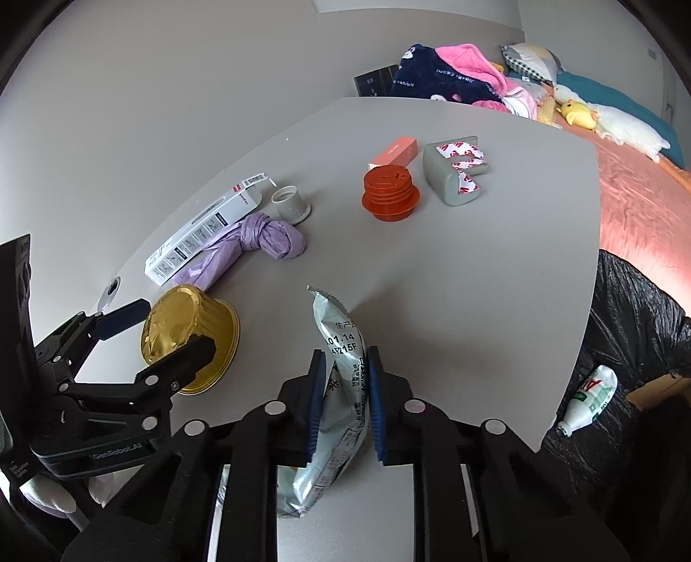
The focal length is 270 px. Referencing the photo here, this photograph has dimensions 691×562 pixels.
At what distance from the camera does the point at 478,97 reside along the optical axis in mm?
383

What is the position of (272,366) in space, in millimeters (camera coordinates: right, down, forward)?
(-45, 46, 153)

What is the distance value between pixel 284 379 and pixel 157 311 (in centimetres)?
10.8

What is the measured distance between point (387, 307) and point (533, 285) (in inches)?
3.74

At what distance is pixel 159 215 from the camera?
334 millimetres

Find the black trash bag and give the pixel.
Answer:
[626,329]

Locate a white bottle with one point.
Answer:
(590, 400)

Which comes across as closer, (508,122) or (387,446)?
(387,446)

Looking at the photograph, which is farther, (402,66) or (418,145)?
(402,66)

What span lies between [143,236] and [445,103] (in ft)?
1.739

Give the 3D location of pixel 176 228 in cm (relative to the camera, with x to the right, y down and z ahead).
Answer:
(-23.5, -8.7, 30.8)

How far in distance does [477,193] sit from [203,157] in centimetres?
39.6

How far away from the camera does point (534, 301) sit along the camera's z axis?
130 mm

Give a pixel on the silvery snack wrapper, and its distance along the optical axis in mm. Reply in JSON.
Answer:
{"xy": [341, 381], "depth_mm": 107}

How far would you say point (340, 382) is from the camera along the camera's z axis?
0.107 meters

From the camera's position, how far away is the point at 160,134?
10.67 inches

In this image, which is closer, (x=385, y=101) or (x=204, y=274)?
(x=204, y=274)

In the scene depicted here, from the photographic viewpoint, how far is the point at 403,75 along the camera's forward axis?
1.492 ft

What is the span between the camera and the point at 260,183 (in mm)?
235

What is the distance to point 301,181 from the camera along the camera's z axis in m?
0.271
